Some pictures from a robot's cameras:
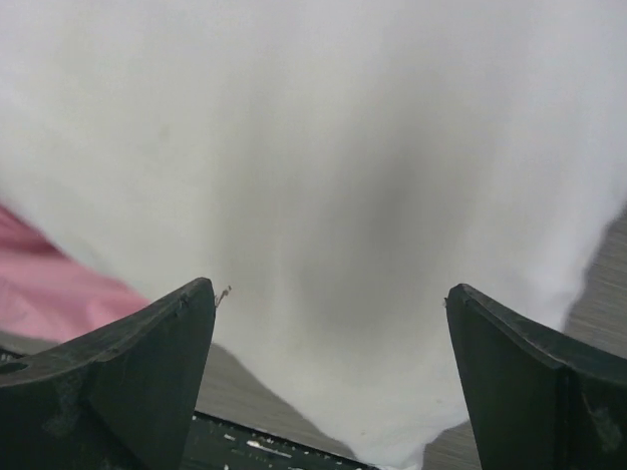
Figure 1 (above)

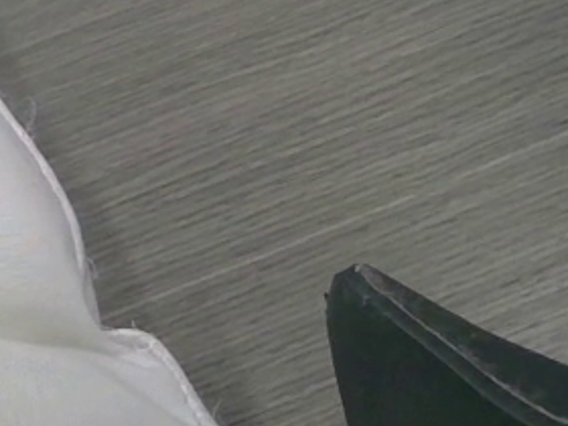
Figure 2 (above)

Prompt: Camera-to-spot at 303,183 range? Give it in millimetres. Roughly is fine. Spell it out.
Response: Two hundred fifty-six millimetres.

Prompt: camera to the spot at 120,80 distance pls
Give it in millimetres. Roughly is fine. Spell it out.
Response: Two hundred sixty-nine millimetres.

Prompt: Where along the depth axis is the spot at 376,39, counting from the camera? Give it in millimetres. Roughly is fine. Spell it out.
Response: Two hundred seventy-nine millimetres.

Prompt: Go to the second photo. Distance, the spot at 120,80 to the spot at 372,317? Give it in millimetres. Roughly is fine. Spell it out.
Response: One hundred sixty-two millimetres.

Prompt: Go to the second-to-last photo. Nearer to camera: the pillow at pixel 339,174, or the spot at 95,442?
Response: The spot at 95,442.

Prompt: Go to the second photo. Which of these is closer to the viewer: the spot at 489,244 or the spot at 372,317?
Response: The spot at 372,317.

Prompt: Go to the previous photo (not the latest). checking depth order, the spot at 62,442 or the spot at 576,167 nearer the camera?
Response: The spot at 62,442.

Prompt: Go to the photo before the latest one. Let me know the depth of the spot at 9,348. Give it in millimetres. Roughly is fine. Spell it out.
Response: Three hundred eighty-nine millimetres.

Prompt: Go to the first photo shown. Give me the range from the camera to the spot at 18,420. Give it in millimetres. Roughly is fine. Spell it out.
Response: Sixty millimetres.

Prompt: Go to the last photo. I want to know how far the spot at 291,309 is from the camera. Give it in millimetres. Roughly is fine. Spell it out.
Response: Two hundred thirty-eight millimetres.

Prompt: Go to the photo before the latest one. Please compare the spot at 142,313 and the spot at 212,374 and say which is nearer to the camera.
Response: The spot at 142,313.

